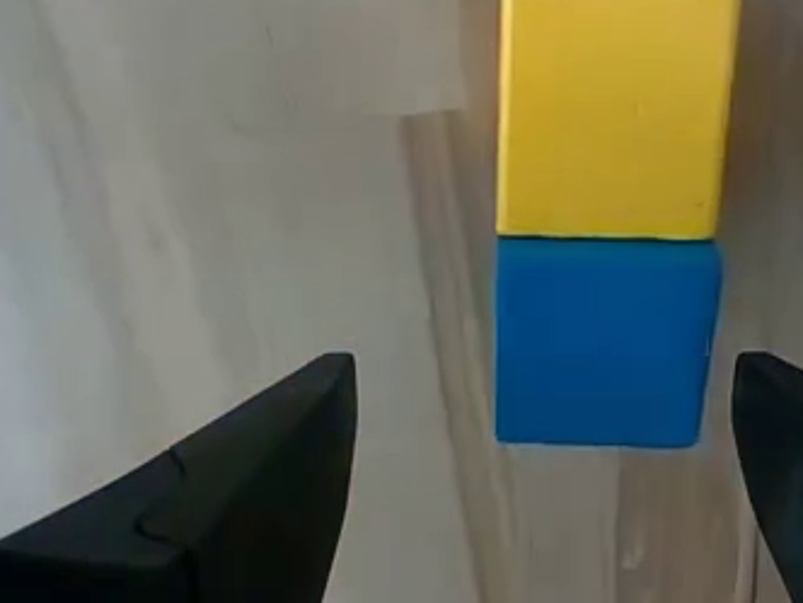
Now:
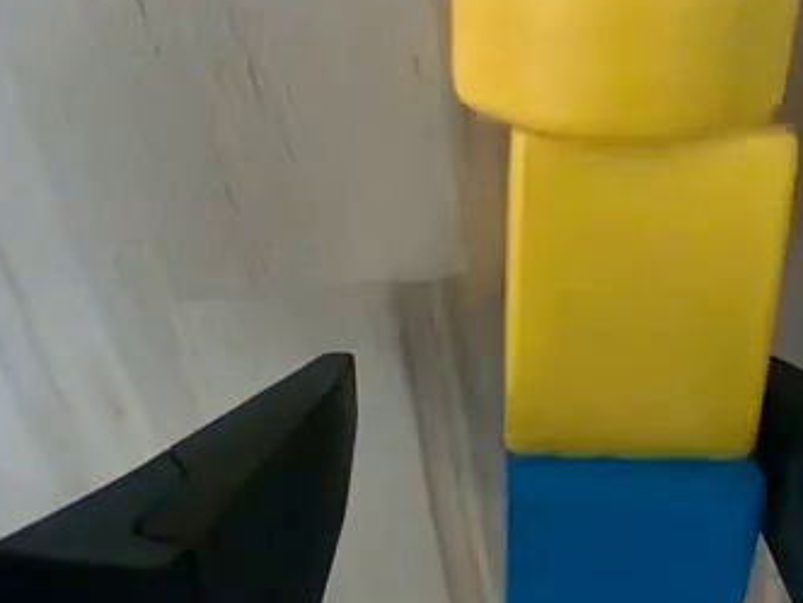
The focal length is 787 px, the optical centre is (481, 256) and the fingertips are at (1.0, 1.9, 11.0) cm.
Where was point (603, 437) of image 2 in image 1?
[581, 218]
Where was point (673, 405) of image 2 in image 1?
[642, 189]
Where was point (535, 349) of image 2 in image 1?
[521, 135]
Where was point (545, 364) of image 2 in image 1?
[530, 149]
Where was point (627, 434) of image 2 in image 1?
[602, 215]
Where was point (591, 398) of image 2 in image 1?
[570, 182]
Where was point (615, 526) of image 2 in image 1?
[591, 299]
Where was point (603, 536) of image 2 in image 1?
[581, 308]
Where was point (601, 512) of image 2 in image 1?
[578, 284]
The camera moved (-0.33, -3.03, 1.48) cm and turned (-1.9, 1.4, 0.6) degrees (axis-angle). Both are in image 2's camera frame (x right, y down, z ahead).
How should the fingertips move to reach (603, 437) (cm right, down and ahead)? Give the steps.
Match in image 1: (581, 218)
Lens distortion: small
Without the rotation = (581, 218) rotated by (1.9, -1.4, -0.6) degrees = (561, 191)
Disparity in y = 191 - 437 = -246 px
Pixels from centre = 191 - 256 = -65 px
Depth = (focal length * move down - pixels from centre * move ahead) / disparity = (787 * (-3.03) - (-65) * 1.48) / (-246) = (-2384.61 - (-96.2)) / (-246) = -2288.41 / (-246) = 9.3 cm
Right of the camera = (x - centre x) * depth / focal length = (603 - 481) * 9.3 / 787 = 1.4 cm
Down from the camera = (y - centre y) * depth / focal length = (437 - 256) * 9.3 / 787 = 2.1 cm
Offset = (right, down, depth) - fingertips = (1.4, 2.1, 9.3) - (1.0, 1.9, 11.0) = (0.4, 0.2, -1.7) cm
Between the fingers? yes
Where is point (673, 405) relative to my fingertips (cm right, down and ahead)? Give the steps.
Match in image 1: (642, 189)
Lens distortion: small
Without the rotation = (642, 189) rotated by (1.9, -1.4, -0.6) degrees = (622, 161)
Disparity in y = 161 - 405 = -244 px
Pixels from centre = 161 - 256 = -95 px
Depth = (focal length * move down - pixels from centre * move ahead) / disparity = (787 * (-3.03) - (-95) * 1.48) / (-244) = (-2384.61 - (-140.6)) / (-244) = -2244.01 / (-244) = 9.2 cm
Right of the camera = (x - centre x) * depth / focal length = (673 - 481) * 9.2 / 787 = 2.2 cm
Down from the camera = (y - centre y) * depth / focal length = (405 - 256) * 9.2 / 787 = 1.7 cm
Offset = (right, down, depth) - fingertips = (2.2, 1.7, 9.2) - (1.0, 1.9, 11.0) = (1.2, -0.2, -1.8) cm
Between the fingers? yes
